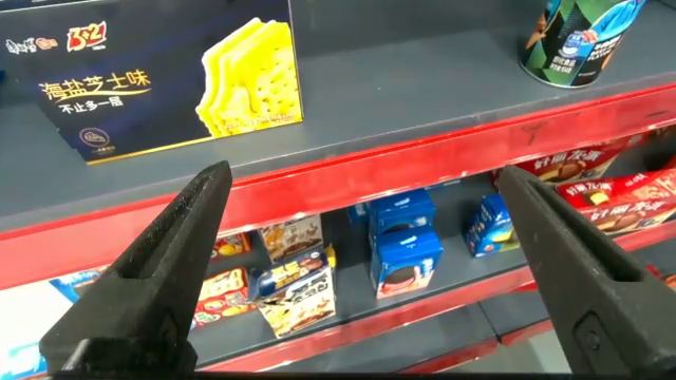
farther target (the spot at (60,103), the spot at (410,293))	The spot at (410,293)
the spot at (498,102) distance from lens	28.3 cm
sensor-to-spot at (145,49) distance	20.1 cm
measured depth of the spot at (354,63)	31.9 cm
